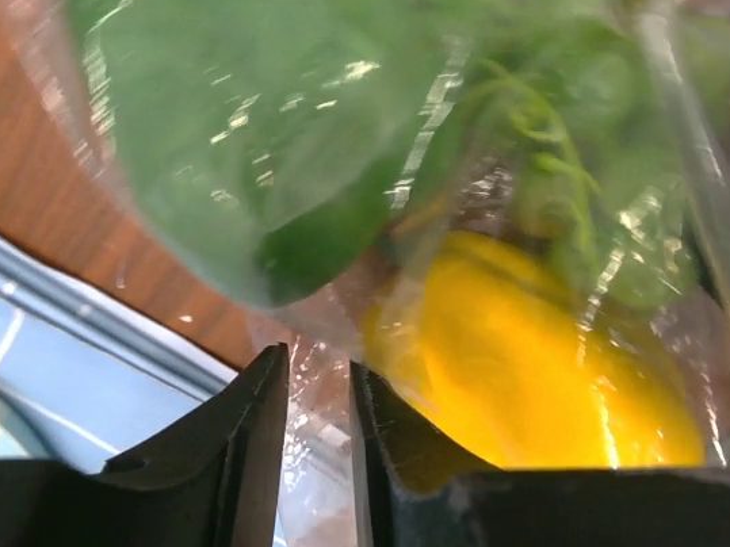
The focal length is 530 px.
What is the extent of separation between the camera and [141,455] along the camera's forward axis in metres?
0.073

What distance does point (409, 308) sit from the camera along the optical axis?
158 millimetres

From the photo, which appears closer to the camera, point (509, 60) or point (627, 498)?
point (627, 498)

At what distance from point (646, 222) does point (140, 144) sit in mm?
159

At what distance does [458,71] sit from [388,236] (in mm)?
55

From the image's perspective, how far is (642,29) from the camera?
152mm

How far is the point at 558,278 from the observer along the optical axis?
0.157 metres

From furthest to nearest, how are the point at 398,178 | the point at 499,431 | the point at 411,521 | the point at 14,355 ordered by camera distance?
the point at 14,355
the point at 398,178
the point at 499,431
the point at 411,521

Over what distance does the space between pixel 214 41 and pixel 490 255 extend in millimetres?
105

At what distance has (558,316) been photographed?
147mm

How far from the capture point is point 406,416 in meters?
0.094

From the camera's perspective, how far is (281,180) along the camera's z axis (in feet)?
0.562

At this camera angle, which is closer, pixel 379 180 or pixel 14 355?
pixel 379 180

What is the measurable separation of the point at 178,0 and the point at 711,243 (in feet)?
0.571

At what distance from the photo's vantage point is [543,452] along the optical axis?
143 mm

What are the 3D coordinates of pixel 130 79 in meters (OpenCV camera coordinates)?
(-0.073, -0.060, 0.160)

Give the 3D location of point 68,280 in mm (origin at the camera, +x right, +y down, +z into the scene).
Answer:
(-106, 3, 184)

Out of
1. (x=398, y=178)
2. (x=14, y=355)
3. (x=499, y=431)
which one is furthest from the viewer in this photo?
(x=14, y=355)

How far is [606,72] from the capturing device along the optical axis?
0.155 m

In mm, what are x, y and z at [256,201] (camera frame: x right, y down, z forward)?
(-36, -24, 174)

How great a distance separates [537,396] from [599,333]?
0.083ft

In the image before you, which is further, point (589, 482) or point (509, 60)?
point (509, 60)

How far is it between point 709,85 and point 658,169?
0.027 m
